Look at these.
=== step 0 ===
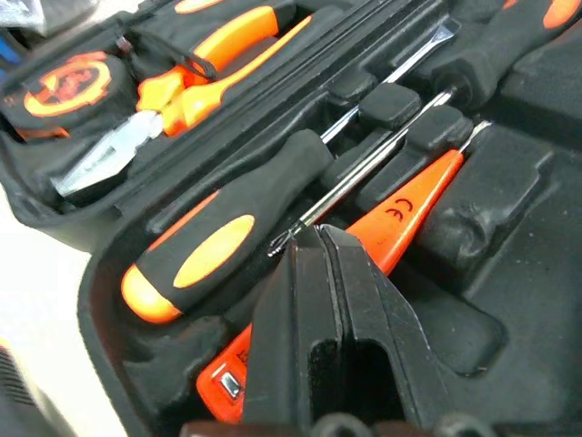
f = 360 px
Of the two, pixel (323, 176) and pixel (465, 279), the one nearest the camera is pixel (465, 279).
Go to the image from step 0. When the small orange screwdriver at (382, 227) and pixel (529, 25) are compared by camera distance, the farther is pixel (529, 25).
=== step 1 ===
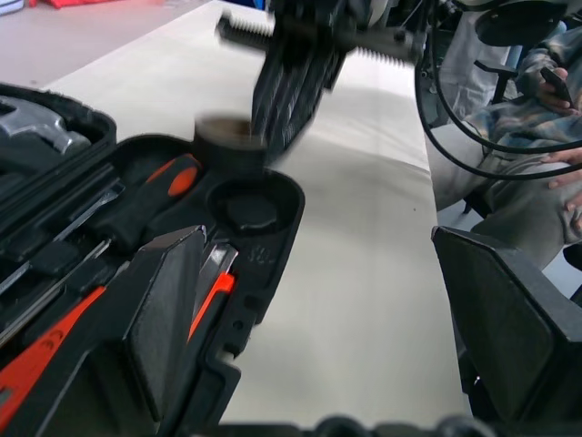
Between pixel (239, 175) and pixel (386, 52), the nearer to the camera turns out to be pixel (386, 52).
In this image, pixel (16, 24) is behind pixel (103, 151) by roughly 20.9 centimetres.
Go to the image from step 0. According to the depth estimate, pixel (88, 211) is 12.1 centimetres from the camera.
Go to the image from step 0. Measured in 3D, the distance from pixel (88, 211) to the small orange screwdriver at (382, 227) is 9.7 centimetres.
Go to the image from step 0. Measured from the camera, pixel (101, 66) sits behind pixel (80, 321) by 7.6 centimetres.
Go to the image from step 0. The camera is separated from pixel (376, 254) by 9.5 centimetres.
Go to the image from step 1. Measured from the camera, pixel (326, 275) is 22.2 centimetres away.
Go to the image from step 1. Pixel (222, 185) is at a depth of 23.9 centimetres.
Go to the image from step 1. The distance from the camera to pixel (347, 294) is 21.3 centimetres.
